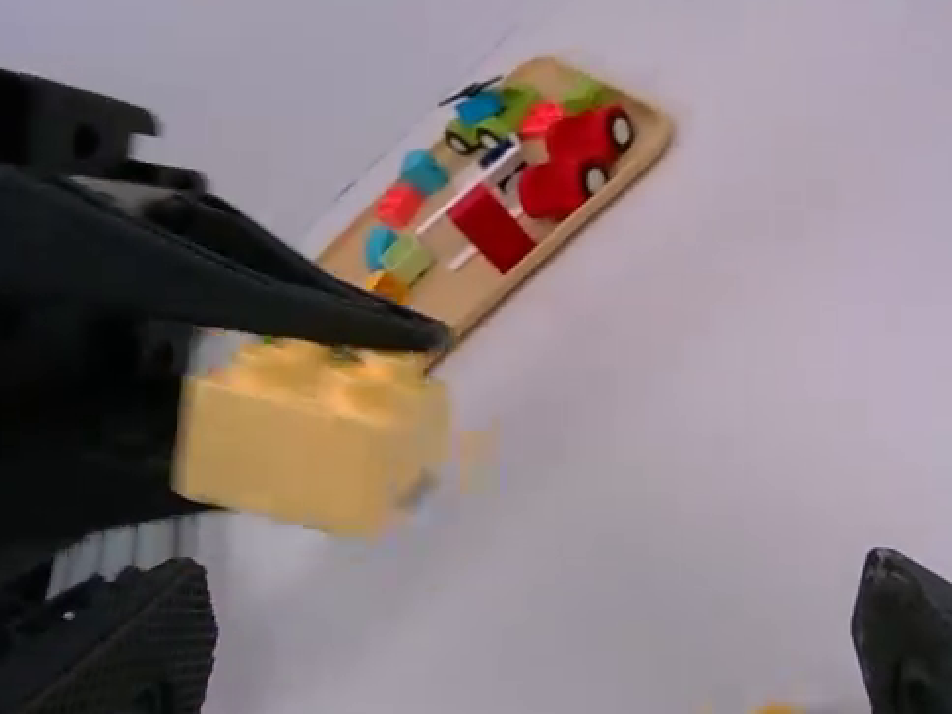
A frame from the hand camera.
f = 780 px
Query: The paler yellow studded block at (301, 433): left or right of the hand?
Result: left
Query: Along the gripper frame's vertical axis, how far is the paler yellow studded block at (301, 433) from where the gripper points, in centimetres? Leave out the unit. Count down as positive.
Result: -0.5
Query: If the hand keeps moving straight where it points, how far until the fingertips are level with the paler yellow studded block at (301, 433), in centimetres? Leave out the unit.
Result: 2.7
